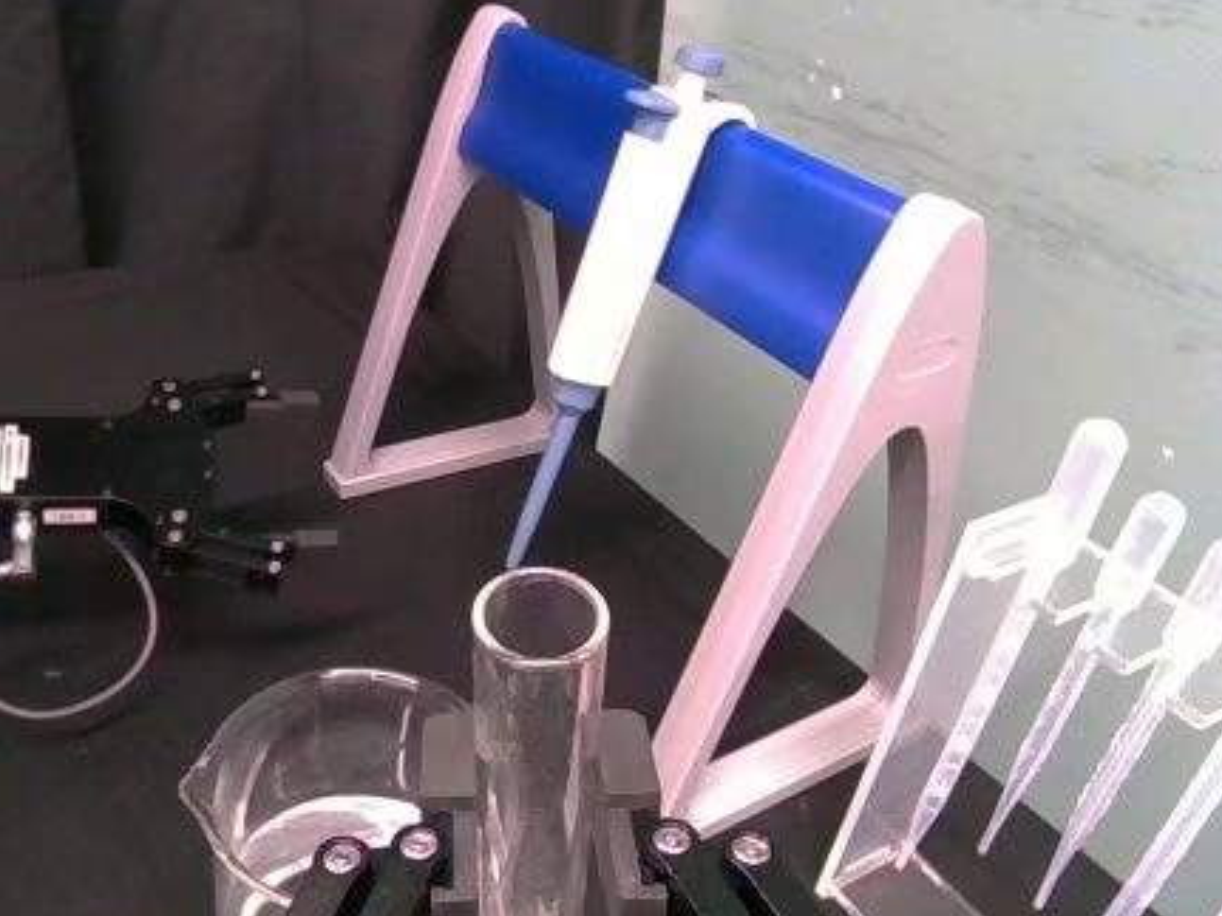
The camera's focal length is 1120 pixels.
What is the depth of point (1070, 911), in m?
0.457
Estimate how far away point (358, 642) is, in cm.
55.8
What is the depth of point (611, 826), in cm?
14.0
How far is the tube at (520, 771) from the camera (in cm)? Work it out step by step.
Real size ≈ 1.4 cm
Opposite edges: (477, 771), (588, 771)
Size in pixels = 588 - 477 = 111 px
Depth = focal length * real size / size in pixels = 1120 * 1.4 / 111 = 14.1 cm
